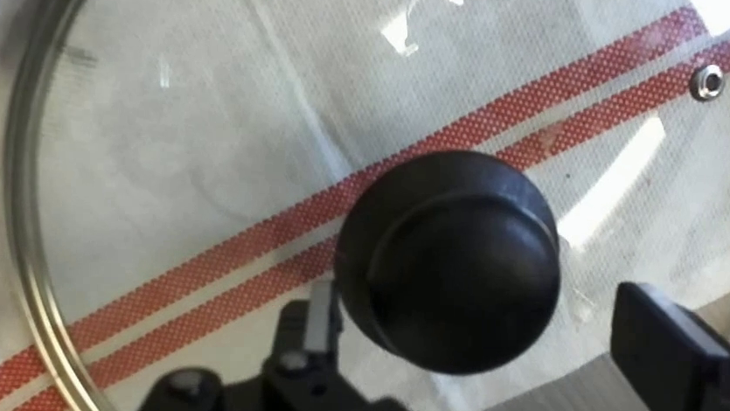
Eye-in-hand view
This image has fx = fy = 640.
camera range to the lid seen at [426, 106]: 19.6 centimetres
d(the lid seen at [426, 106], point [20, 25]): 11.9 centimetres
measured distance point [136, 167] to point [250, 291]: 5.2 centimetres
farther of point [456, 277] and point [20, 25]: Point [20, 25]
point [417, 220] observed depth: 15.4 centimetres
